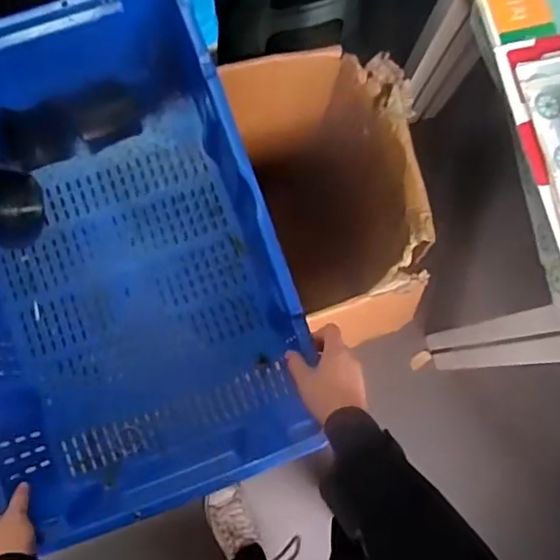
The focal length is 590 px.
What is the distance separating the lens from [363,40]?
1.74 m

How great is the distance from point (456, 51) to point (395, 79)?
0.45m

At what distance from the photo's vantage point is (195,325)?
899mm

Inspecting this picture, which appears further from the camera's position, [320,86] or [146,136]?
[320,86]

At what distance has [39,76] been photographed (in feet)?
3.03

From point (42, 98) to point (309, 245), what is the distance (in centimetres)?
58.5

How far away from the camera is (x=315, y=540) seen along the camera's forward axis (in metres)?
1.27

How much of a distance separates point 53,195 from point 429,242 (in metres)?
0.60

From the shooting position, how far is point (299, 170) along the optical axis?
1.21 m

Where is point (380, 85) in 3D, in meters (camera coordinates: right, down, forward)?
(0.175, -0.334, 1.026)

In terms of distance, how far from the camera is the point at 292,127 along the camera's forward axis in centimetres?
115.5

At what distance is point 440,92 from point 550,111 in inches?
29.48

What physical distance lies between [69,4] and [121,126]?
18.6 centimetres

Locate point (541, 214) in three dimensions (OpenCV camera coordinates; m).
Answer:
(0.366, -0.090, 0.819)

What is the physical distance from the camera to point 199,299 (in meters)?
0.91

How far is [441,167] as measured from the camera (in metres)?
1.55

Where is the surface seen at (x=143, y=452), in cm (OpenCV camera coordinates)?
(-20.3, 25.9, 87.1)

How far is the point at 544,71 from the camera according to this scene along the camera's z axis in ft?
2.73

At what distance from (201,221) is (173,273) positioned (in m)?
0.09
